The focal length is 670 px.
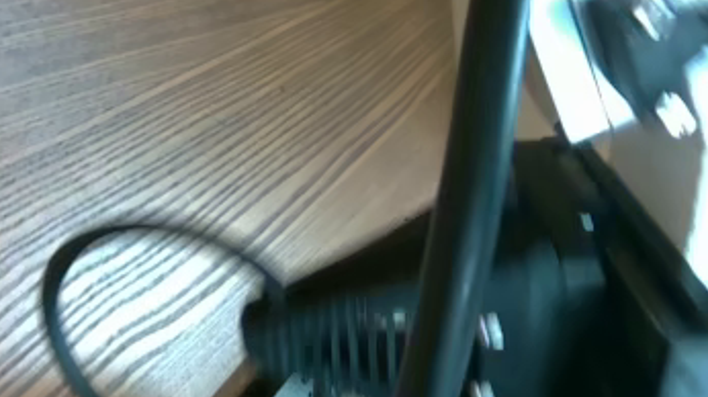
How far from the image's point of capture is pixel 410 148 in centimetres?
71.2

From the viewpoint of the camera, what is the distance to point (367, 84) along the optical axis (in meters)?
0.618

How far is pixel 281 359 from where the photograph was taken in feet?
0.552

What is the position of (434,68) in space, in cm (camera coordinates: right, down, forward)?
(9.1, -14.3, 75.0)

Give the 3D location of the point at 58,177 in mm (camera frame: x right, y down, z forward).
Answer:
(-147, -10, 339)

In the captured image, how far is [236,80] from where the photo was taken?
455 mm

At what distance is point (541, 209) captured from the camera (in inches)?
6.36

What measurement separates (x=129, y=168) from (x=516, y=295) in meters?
0.287

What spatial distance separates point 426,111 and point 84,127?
1.483ft

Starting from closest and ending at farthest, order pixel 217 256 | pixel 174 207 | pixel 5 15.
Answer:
1. pixel 5 15
2. pixel 174 207
3. pixel 217 256

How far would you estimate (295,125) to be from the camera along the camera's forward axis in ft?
1.704

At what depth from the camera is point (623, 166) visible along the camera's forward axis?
0.150m

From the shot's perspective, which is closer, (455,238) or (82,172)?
(455,238)

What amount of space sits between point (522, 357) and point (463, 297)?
0.087 metres

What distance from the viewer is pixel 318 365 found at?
16.8 cm

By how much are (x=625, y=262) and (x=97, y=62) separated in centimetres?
30.0

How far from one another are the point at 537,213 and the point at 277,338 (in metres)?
0.072

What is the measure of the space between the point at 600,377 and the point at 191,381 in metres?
0.341

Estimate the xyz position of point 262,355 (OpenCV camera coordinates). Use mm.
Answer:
(-23, 40, 169)

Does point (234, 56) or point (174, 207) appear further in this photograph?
point (234, 56)

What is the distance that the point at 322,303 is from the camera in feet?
0.537

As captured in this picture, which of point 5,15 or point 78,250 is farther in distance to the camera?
point 78,250

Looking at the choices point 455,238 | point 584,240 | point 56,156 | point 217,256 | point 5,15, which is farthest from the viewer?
point 217,256
